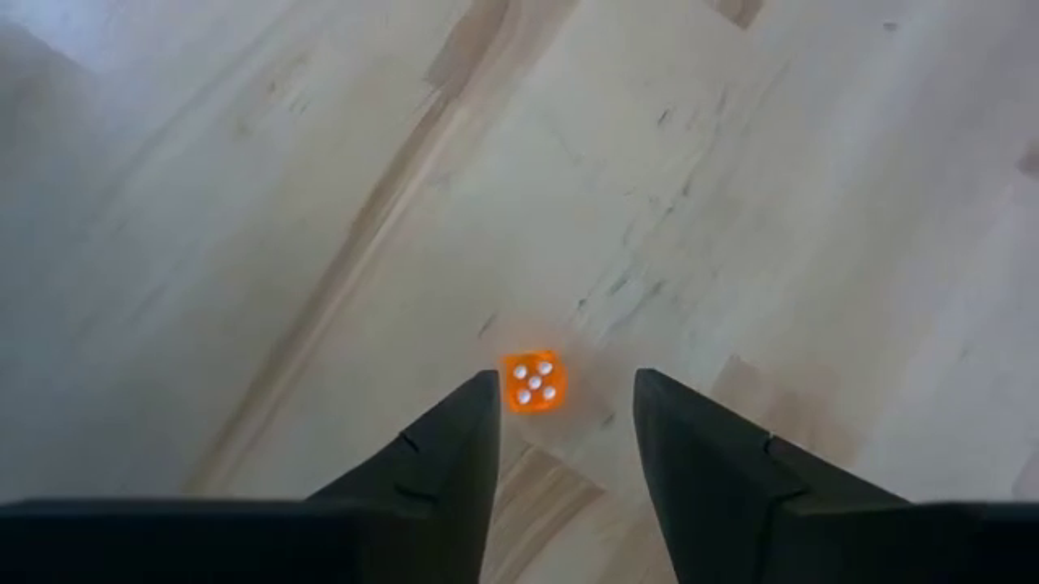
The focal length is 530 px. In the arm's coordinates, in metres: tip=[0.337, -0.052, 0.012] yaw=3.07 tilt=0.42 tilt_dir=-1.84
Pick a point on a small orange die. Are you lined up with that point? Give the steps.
Small orange die: pixel (531, 370)
Going straight down, the gripper lands at: (560, 380)
Error right in the picture ≈ -0.007 m
Error up in the picture ≈ 0.001 m
Picture right, in the arm's axes = (cos(yaw), sin(yaw)) = (cos(3.07), sin(3.07)) = (-0.997, 0.072)
Picture up, in the arm's axes = (-sin(yaw), cos(yaw)) = (-0.072, -0.997)
Move = error right * picture right + error up * picture up = -0.007 * (-0.997, 0.072) + 0.001 * (-0.072, -0.997) = (0.007, -0.002) m
Goal = tip + move = (0.337, -0.052) + (0.007, -0.002) = (0.344, -0.054) m
Distance to move = sqrt(0.007^2 + (-0.002)^2) = 0.007 m
Lined up (within 0.02 m)? 0.007 < 0.02, so yes
